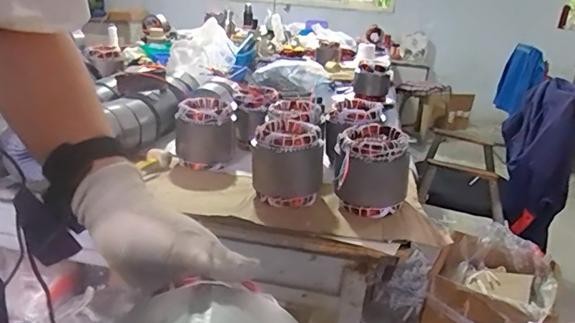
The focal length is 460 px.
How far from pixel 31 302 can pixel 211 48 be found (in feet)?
4.521

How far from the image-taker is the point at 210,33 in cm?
241.8

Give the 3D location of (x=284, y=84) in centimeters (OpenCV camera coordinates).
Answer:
(-1.5, -36.5, 220.2)

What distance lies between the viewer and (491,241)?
165.4 centimetres

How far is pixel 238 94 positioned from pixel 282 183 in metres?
0.459

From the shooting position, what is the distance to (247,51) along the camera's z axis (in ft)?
8.764

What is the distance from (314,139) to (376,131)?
0.496 ft

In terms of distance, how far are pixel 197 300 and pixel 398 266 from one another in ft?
6.582

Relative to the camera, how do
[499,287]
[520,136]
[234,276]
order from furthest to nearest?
[520,136], [499,287], [234,276]

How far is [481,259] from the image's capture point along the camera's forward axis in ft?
5.520

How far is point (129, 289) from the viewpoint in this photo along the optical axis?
4.196 feet

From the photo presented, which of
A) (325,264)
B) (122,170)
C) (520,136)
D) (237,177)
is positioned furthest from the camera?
(520,136)

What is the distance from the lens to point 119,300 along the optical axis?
1287 millimetres

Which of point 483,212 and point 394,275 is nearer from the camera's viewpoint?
point 483,212

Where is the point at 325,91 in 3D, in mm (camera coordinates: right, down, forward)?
(195, -366, 2409)

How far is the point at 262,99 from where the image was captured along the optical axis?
1353 mm

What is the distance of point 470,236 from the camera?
175.0 centimetres

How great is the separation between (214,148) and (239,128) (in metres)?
0.127

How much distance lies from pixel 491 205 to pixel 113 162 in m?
1.830

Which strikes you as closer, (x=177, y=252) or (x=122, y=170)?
(x=177, y=252)

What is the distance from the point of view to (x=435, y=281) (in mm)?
1411

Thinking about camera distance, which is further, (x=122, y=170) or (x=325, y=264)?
(x=325, y=264)

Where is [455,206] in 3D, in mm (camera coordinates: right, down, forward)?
(731, 197, 2013)
